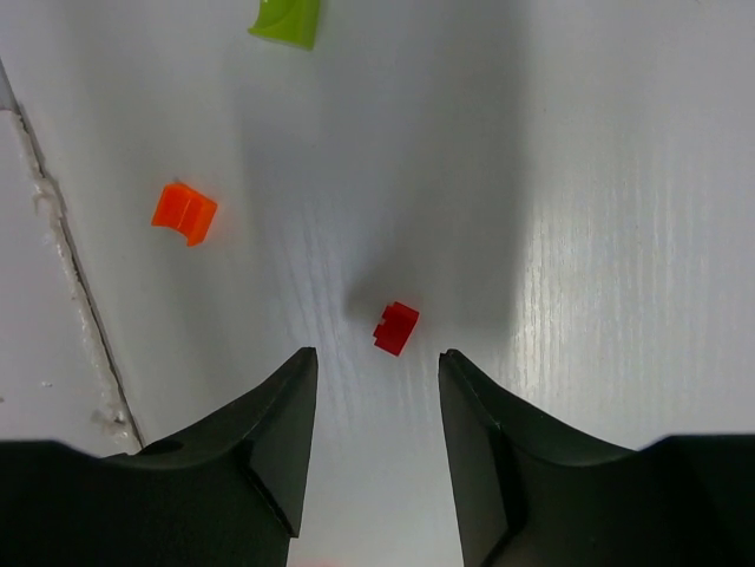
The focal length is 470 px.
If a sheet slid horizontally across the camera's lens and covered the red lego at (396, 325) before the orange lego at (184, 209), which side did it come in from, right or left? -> right
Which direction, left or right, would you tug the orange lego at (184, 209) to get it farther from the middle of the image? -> left
